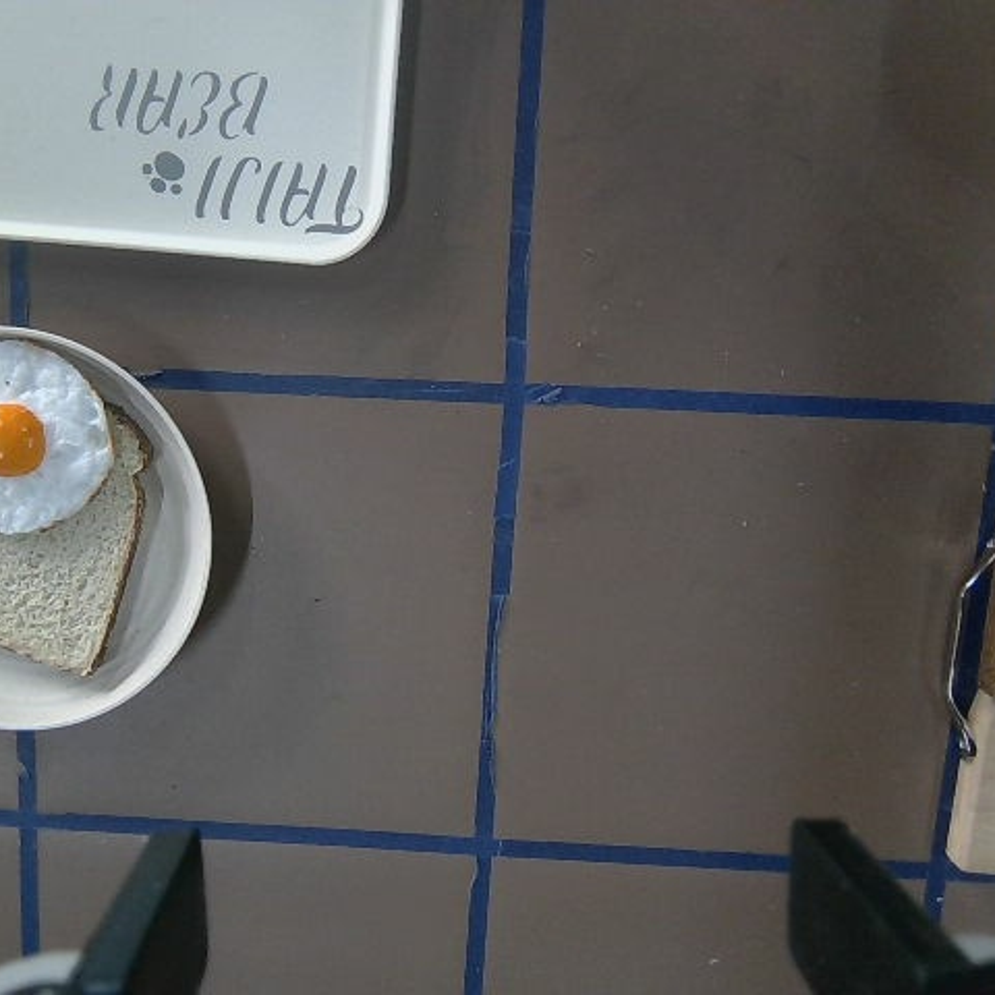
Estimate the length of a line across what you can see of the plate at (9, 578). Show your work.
Real size ≈ 19.7 cm
Endpoints: (9, 328), (9, 728)
Apparent size = 728 − 328 = 400 px
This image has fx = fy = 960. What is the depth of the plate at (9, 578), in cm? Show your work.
Distance from the camera = focal length × real size / apparent size = 960 × 19.7 / 400 = 47.3 cm
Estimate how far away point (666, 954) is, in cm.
51.5
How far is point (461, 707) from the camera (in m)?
0.50
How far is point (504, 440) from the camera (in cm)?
47.6
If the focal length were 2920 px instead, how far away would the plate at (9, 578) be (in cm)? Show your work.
Distance from the camera = focal length × real size / apparent size = 2920 × 19.7 / 400 = 143.8 cm
